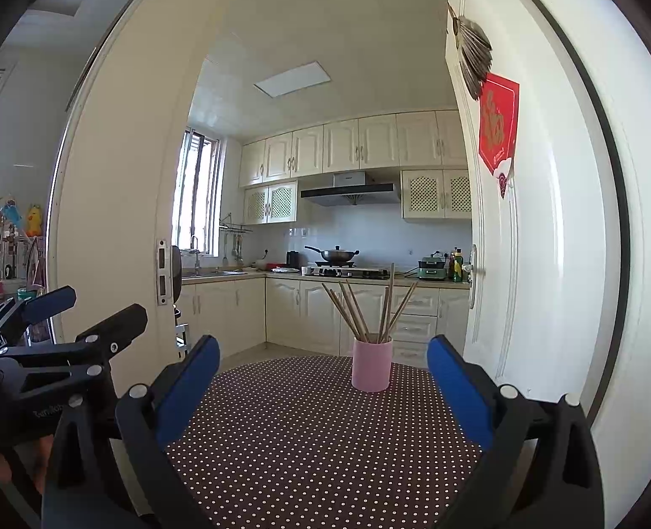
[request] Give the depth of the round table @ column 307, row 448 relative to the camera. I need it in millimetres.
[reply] 300 millimetres
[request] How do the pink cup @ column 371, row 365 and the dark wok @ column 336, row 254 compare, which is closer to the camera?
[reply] the pink cup
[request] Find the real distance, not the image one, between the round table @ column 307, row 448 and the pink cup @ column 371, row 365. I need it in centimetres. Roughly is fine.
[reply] 21 centimetres
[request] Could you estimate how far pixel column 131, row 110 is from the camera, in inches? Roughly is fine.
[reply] 13 inches
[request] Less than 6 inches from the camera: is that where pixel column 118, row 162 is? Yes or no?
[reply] no
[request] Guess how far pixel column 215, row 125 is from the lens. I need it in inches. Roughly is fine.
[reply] 90 inches
